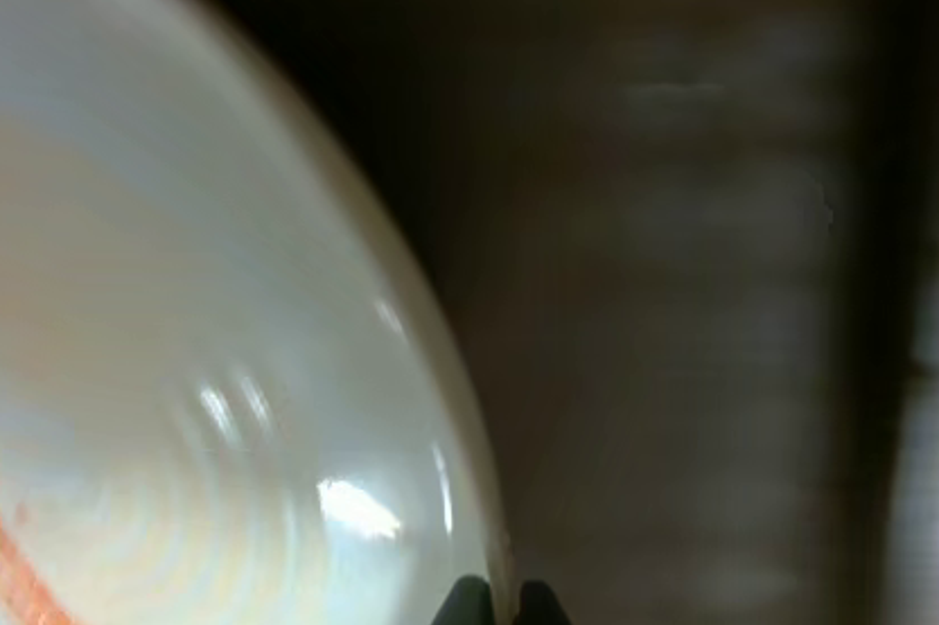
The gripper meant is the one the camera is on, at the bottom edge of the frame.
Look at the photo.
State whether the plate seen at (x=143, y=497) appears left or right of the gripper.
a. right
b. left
b

